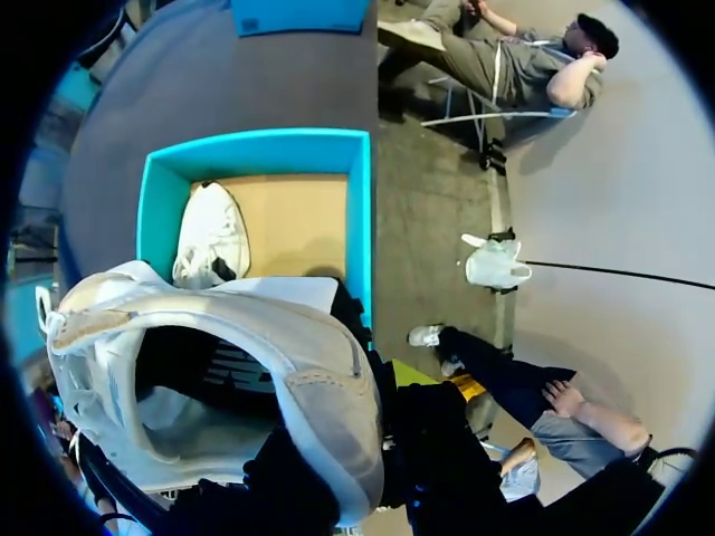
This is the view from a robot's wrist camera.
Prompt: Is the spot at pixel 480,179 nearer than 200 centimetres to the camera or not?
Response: yes

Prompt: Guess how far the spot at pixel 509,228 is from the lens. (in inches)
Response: 52.1 inches

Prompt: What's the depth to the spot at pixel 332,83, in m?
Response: 0.344 metres

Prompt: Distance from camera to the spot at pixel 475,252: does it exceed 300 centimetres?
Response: no

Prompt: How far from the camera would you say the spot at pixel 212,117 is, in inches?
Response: 11.6 inches

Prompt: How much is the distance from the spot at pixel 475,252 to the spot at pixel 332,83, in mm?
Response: 1225 millimetres

